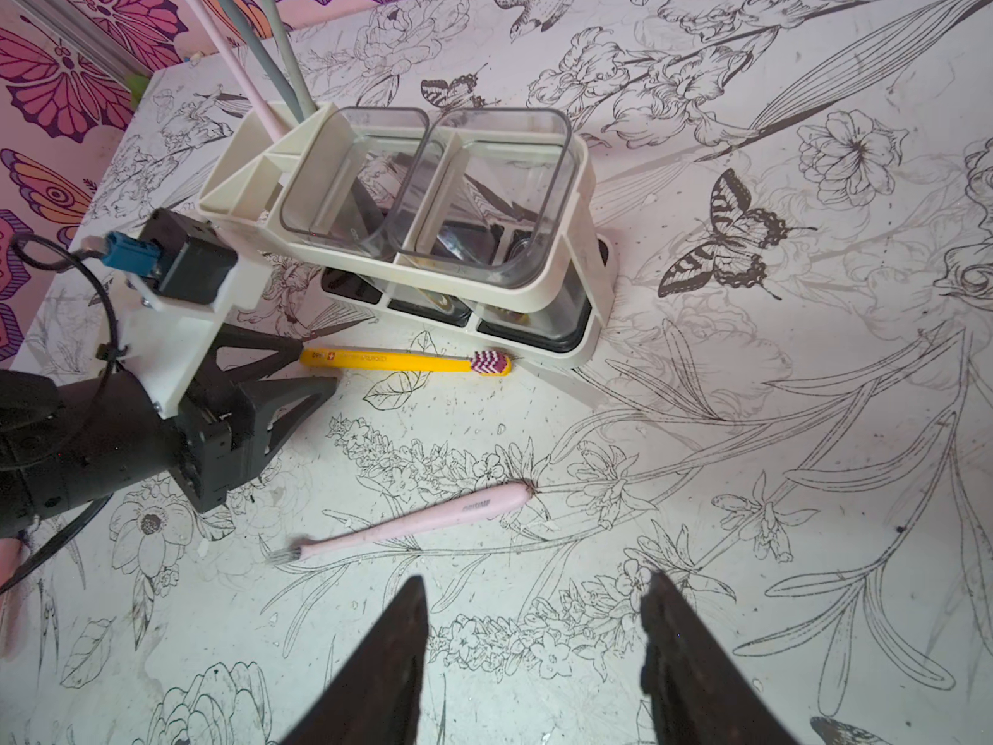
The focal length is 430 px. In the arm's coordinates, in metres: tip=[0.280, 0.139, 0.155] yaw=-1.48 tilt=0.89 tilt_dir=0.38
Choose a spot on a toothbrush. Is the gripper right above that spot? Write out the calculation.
Toothbrush: pixel (492, 501)
Where the gripper would land: (630, 567)
Gap right in the picture: about -0.076 m
Gap up in the picture: about 0.032 m
Picture right, in the arm's axes = (cos(yaw), sin(yaw)) = (cos(-1.48), sin(-1.48)) = (0.091, -0.996)
Picture up, in the arm's axes = (-sin(yaw), cos(yaw)) = (0.996, 0.091)
Move = gap right * picture right + gap up * picture up = -0.076 * (0.091, -0.996) + 0.032 * (0.996, 0.091) = (0.025, 0.079) m
New position = tip + move = (0.280, 0.139) + (0.025, 0.079) = (0.305, 0.218) m
Length of the move = sqrt(0.025^2 + 0.079^2) = 0.083 m
Lined up (within 0.02 m)? 0.083 >= 0.02, so no
